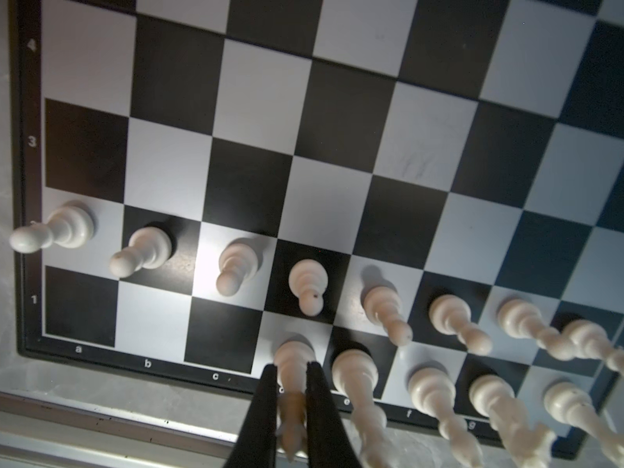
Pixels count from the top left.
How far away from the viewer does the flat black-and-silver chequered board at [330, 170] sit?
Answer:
10.3 centimeters.
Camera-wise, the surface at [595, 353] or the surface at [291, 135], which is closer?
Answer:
The surface at [291, 135].
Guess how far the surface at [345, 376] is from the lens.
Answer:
11.4 centimeters.
